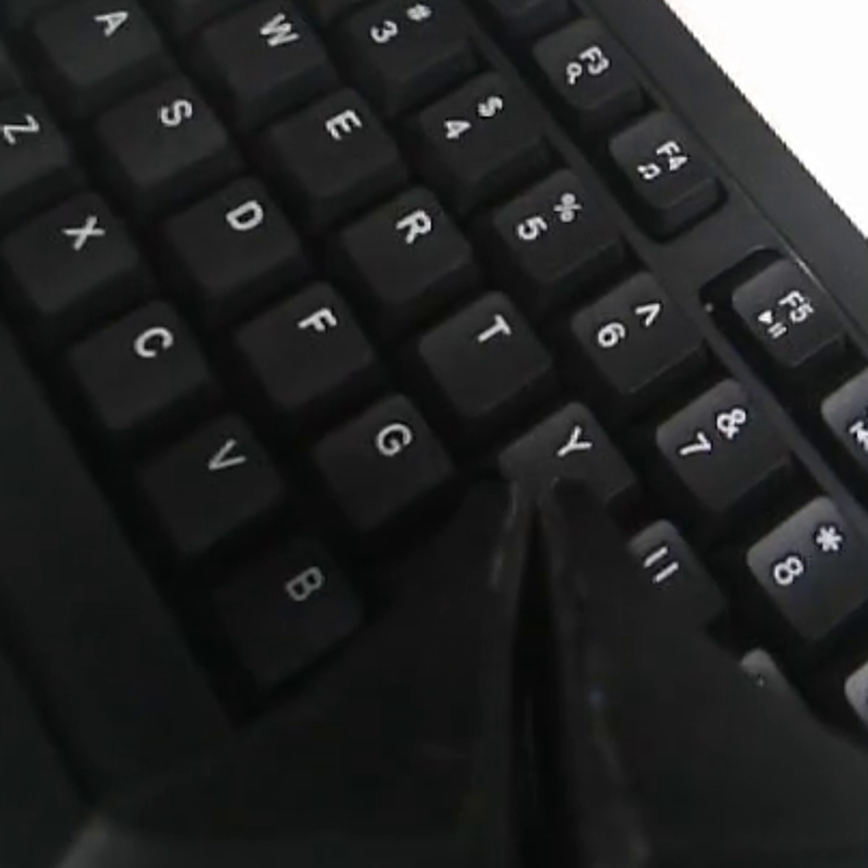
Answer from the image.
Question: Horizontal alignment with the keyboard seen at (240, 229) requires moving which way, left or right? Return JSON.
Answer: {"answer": "left"}

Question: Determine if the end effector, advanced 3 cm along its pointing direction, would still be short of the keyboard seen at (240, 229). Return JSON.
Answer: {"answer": true}

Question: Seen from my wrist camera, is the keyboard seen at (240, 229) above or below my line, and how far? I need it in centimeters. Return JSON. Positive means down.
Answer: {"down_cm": -3.4}

